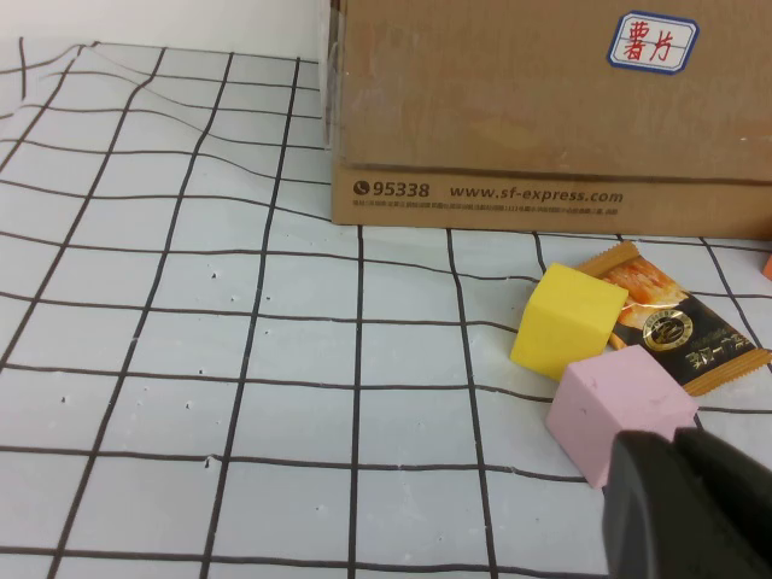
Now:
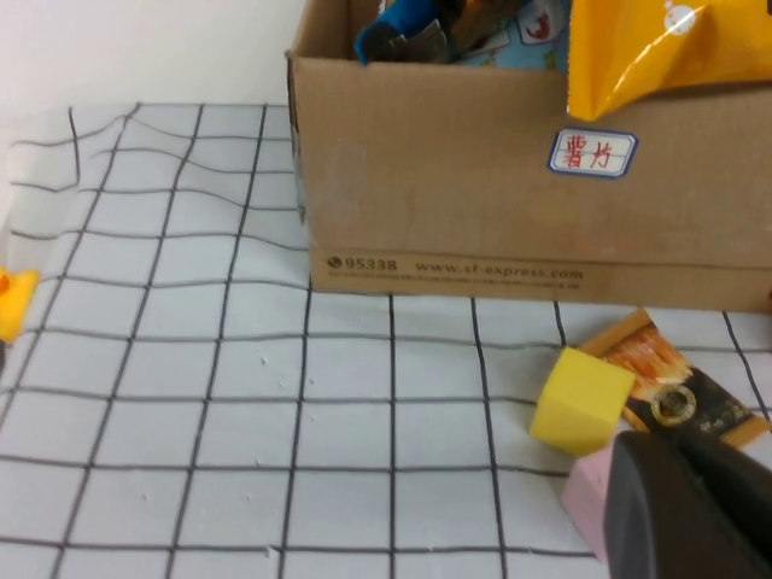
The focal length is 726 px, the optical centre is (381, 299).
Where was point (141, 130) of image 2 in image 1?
[97, 58]
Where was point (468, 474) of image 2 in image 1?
[442, 392]
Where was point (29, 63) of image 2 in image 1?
out of view
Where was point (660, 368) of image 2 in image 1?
[653, 291]
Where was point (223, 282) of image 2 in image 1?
[174, 197]
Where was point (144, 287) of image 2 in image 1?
[83, 197]
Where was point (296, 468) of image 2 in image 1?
[246, 380]
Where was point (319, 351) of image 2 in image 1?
[278, 268]
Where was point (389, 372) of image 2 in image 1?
[356, 292]
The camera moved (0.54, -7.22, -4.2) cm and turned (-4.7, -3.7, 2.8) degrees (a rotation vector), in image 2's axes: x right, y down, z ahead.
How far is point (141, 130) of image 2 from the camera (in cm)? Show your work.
In image 1: (97, 58)
Lens distortion: small
With the camera's turn undone = (97, 58) rotated by (4.7, 3.7, -2.8) degrees = (129, 10)
Disparity in y = 10 − 130 = -120 px
Pixels from centre = 10 − 299 = -289 px
Depth = (focal length × move down − pixels from centre × move ahead) / disparity = (726 × (-7.22) − (-289) × (-4.2)) / (-120) = (-5241.72 − 1213.8) / (-120) = -6455.52 / (-120) = 53.8 cm
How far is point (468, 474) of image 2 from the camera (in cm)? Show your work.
In image 1: (442, 392)
Lens distortion: small
With the camera's turn undone = (442, 392) rotated by (4.7, 3.7, -2.8) degrees = (492, 328)
Disparity in y = 328 − 474 = -146 px
Pixels from centre = 328 − 299 = 29 px
Depth = (focal length × move down − pixels from centre × move ahead) / disparity = (726 × (-7.22) − 29 × (-4.2)) / (-146) = (-5241.72 − (-121.8)) / (-146) = -5119.92 / (-146) = 35.1 cm
